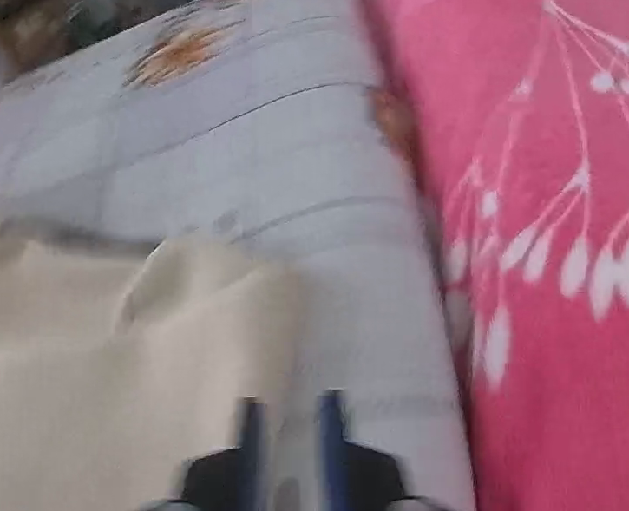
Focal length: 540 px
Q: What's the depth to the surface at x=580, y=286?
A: Around 16.3 centimetres.
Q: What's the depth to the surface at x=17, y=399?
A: Around 19.2 centimetres.
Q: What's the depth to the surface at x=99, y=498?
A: Around 16.0 centimetres.
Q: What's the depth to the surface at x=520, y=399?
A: Around 16.2 centimetres.
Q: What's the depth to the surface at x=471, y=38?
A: Around 26.4 centimetres.
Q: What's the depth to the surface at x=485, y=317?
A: Around 19.0 centimetres.
